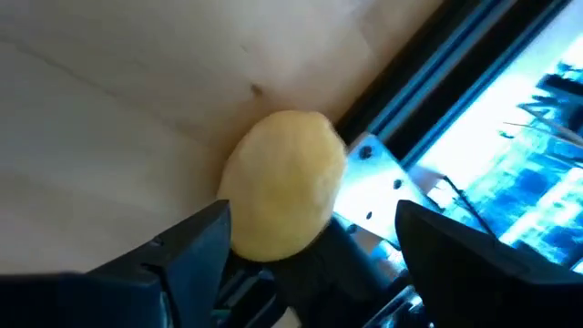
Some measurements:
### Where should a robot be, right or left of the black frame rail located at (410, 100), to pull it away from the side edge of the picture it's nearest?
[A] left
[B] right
A

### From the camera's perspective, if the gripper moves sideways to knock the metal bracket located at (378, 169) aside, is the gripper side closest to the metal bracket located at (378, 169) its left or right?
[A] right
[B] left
A

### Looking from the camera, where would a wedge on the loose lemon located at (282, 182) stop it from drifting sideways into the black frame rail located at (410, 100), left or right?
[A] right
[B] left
A

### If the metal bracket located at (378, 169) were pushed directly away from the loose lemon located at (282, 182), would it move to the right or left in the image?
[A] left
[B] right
B

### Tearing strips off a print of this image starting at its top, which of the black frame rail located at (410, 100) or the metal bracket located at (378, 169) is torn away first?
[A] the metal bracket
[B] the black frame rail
B

